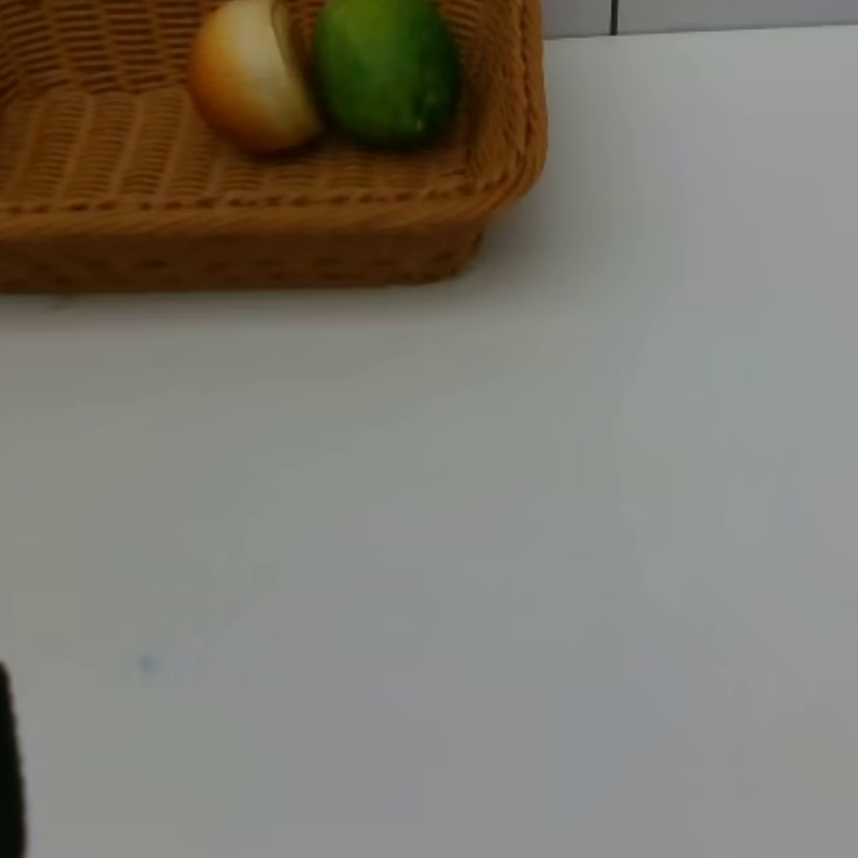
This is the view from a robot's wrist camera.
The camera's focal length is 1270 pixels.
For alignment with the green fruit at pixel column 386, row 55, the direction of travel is left.
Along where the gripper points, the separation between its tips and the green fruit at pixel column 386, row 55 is 436 millimetres.
